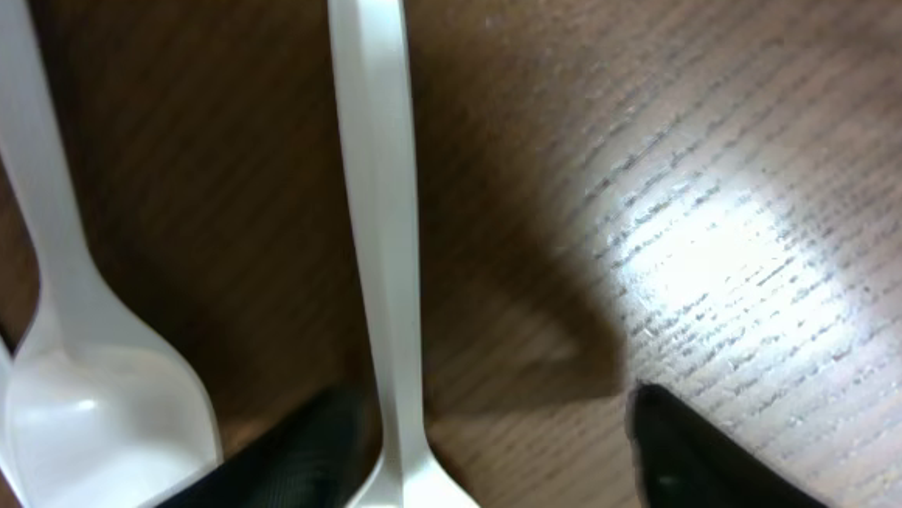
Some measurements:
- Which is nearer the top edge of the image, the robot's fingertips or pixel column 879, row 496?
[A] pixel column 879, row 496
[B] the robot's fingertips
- B
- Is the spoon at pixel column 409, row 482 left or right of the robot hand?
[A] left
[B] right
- A
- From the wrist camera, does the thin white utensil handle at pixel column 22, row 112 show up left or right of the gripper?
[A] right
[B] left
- B
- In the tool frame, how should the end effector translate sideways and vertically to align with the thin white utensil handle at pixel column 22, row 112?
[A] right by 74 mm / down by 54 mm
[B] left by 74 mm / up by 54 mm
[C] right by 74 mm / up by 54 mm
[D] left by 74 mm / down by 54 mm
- B
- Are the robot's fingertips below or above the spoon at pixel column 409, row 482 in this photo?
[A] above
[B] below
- A
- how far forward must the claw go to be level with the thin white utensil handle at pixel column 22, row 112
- 9 mm
